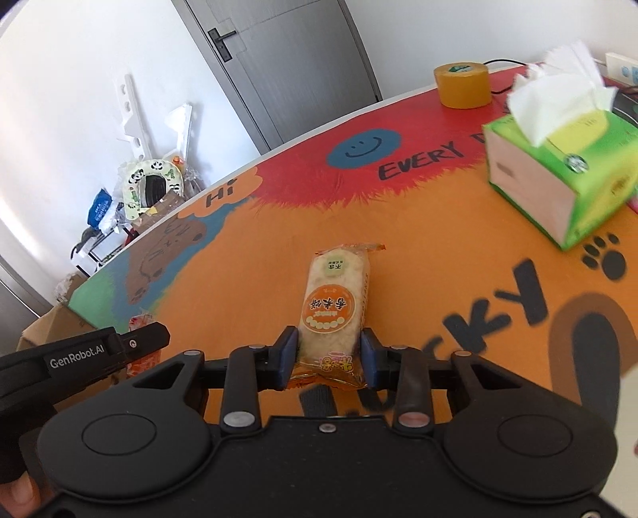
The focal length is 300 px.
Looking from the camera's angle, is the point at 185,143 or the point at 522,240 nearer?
the point at 522,240

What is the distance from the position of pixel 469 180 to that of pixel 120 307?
435 millimetres

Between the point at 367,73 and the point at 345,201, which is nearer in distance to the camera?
the point at 345,201

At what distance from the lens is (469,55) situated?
0.693m

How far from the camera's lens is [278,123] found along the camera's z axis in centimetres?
164.4

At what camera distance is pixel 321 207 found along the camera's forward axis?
11.29 inches

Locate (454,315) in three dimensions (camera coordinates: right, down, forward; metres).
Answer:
(0.076, 0.031, 0.166)

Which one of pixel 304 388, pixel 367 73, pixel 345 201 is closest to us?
pixel 304 388

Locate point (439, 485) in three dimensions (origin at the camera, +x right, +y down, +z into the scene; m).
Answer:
(0.019, 0.038, 0.038)

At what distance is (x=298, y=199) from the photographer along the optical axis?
1.029 feet

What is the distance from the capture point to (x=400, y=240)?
221 millimetres

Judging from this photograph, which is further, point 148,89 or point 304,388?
point 148,89

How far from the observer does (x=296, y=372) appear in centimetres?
12.6

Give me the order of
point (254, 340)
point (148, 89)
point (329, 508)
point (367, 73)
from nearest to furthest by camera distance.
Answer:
point (329, 508) < point (254, 340) < point (148, 89) < point (367, 73)

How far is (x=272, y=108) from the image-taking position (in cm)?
157.2

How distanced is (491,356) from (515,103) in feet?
0.520

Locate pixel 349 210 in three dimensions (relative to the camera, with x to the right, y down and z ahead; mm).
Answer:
(20, -48, 268)

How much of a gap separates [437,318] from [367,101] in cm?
185.4

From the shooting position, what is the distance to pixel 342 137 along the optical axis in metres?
0.378

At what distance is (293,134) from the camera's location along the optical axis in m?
1.717

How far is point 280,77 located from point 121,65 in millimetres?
975

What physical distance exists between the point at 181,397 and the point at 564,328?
185mm

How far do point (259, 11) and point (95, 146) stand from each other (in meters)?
1.280
